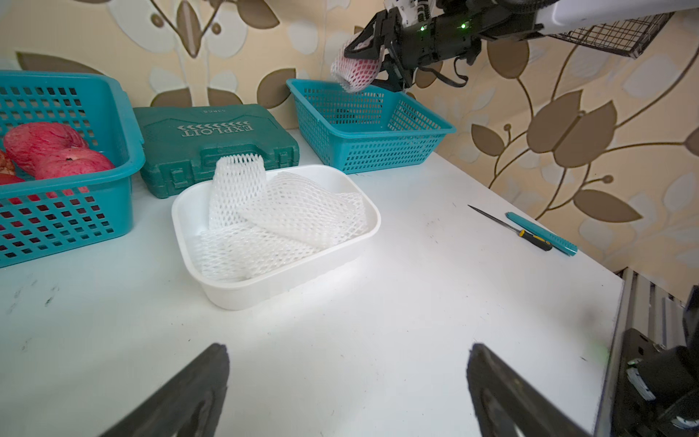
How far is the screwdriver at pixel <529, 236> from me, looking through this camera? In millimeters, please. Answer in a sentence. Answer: The estimated depth of the screwdriver at pixel <529, 236> from the camera is 506 mm.
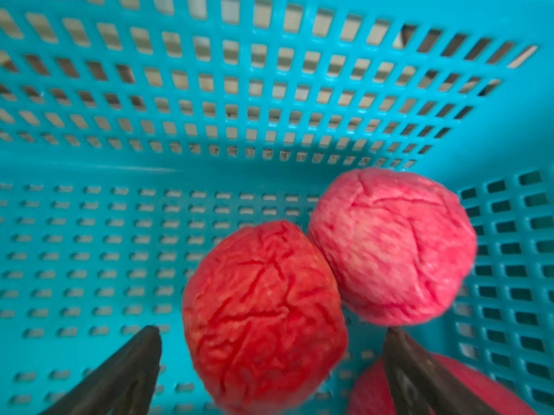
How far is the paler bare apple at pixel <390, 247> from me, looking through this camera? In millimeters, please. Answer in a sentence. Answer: The estimated depth of the paler bare apple at pixel <390, 247> from the camera is 91 mm.
